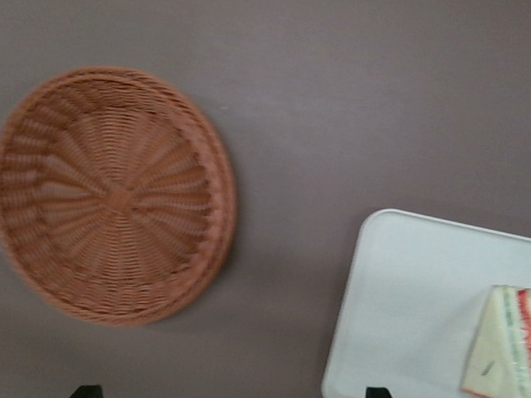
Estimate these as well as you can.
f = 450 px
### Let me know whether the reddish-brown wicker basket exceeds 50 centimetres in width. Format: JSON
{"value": false}

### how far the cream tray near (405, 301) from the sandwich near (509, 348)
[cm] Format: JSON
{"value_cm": 14.0}

